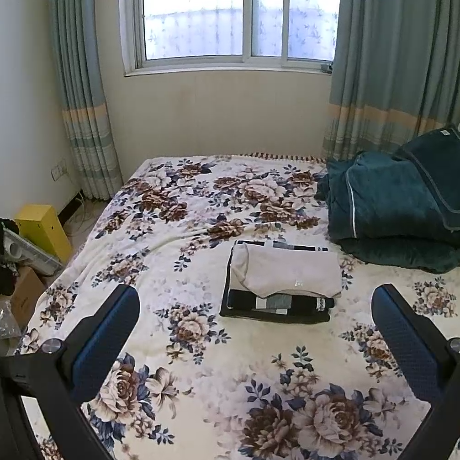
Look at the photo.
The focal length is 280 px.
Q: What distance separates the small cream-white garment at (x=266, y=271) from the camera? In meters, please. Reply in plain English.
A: Measured from the camera, the small cream-white garment at (x=266, y=271) is 0.741 meters away.
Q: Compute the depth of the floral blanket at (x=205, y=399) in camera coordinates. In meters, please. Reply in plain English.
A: Relative to the camera, the floral blanket at (x=205, y=399) sits at a depth of 0.571 meters.
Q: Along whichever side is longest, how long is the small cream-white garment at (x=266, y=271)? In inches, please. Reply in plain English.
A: The estimate for the length of the small cream-white garment at (x=266, y=271) is 11.9 inches.
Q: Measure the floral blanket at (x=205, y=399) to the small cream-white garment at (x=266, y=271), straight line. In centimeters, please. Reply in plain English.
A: The direct distance between the floral blanket at (x=205, y=399) and the small cream-white garment at (x=266, y=271) works out to 38.6 centimeters.
